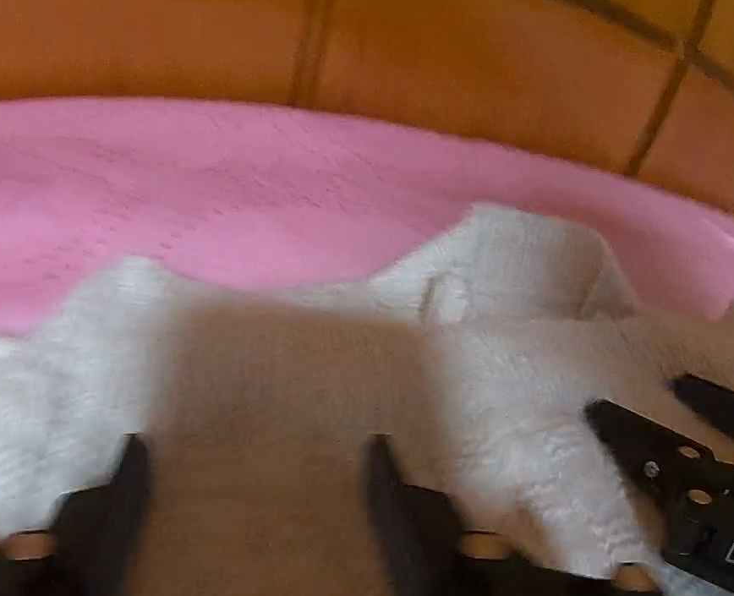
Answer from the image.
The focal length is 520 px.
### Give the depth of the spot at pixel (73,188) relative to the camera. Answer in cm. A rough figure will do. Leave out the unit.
27

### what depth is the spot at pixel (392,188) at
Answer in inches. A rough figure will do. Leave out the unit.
14

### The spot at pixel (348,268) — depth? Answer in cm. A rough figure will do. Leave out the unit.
27

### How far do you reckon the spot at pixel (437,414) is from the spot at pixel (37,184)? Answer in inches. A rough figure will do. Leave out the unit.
10

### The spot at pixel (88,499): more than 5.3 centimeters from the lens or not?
Yes.

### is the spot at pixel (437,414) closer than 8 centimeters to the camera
No.

